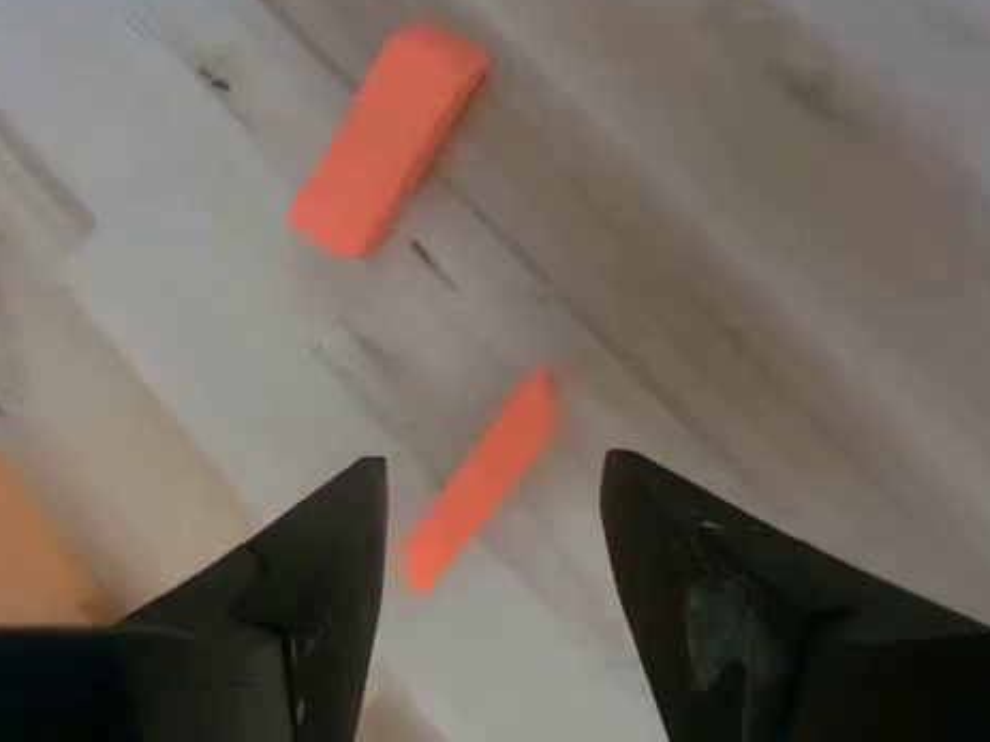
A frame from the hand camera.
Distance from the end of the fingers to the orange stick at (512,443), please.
The distance separating the orange stick at (512,443) from the fingertips is 5.8 cm.
